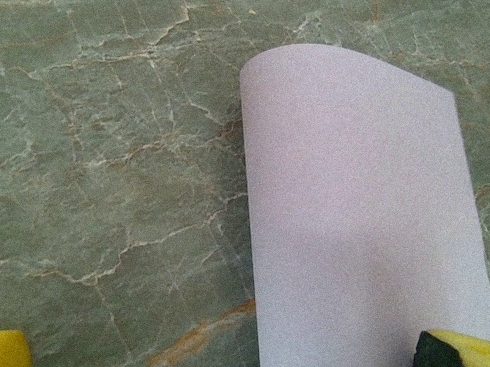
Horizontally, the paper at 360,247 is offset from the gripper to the right.
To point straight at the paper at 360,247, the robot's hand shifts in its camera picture up.
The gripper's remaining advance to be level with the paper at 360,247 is 14 mm.
